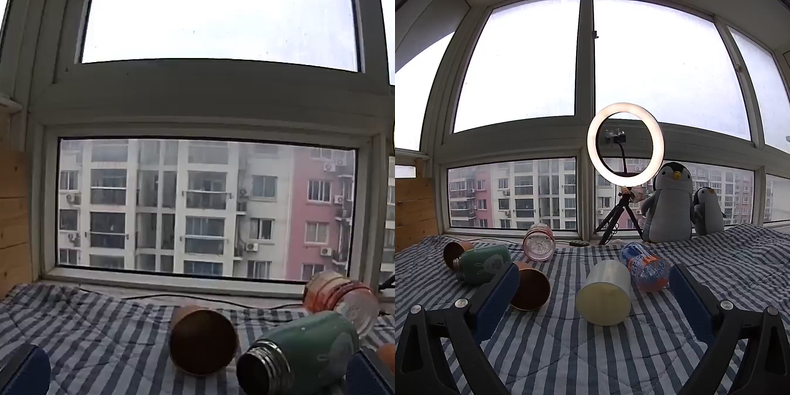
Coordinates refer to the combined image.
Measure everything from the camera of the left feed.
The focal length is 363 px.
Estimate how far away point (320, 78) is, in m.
0.623
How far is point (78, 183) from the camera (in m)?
0.759
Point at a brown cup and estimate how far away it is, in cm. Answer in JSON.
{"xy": [201, 341], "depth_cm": 37.5}
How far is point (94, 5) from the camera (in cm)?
66.5
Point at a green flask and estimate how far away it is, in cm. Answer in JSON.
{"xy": [295, 355], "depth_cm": 30.1}
